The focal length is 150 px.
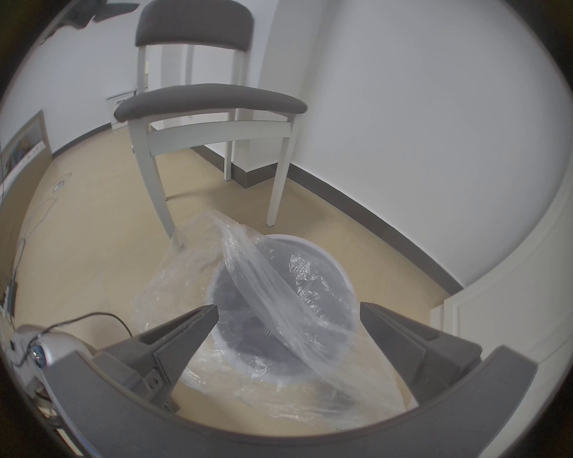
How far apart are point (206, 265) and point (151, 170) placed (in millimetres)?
329

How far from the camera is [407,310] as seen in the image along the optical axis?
48.3 cm

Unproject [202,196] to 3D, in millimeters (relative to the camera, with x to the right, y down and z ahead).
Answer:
(-380, -149, 638)

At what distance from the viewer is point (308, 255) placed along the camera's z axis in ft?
0.941

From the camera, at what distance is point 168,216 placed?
0.272 metres

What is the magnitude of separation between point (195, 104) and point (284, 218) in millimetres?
534

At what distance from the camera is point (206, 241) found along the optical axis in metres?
0.499

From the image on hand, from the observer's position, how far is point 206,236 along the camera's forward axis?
513 mm

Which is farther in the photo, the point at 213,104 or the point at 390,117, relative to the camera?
the point at 390,117

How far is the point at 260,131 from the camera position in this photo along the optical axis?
0.972 feet

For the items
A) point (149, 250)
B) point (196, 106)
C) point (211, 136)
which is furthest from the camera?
point (149, 250)

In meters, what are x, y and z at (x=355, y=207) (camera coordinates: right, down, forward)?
(0.351, -0.114, 0.740)

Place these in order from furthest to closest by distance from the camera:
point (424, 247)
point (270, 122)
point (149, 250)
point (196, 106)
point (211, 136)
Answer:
point (424, 247), point (149, 250), point (270, 122), point (211, 136), point (196, 106)

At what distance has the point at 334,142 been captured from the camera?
63.9 centimetres

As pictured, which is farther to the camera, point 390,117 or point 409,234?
point 409,234

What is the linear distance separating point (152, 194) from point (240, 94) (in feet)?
0.759

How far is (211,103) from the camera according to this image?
174 mm

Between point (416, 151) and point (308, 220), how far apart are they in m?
0.543

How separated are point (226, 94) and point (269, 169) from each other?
0.626 metres

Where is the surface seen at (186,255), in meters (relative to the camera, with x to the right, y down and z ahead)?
(-0.297, 0.076, 0.403)

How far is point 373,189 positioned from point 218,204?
27.74 inches

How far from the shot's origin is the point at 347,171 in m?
0.679

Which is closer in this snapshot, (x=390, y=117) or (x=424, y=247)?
(x=390, y=117)
